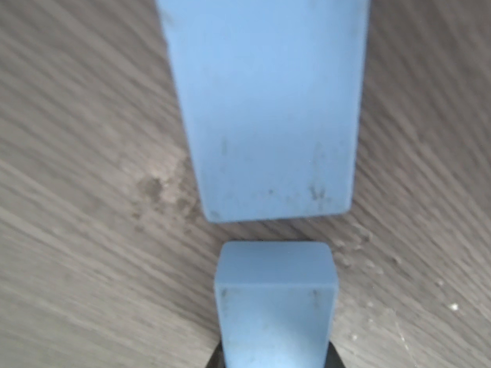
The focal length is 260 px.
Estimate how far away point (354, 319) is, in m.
0.09
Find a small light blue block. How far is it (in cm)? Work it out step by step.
Position in the image: (279, 271)
Edges: (221, 329), (330, 330)
Size in pixels = sqrt((330 - 221)^2 + (330 - 329)^2) = 109 px
True size: about 2.8 cm
Depth = focal length * true size / size in pixels = 260 * 2.8 / 109 = 6.7 cm
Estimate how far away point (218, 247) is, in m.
0.07
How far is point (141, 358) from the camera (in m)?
0.10
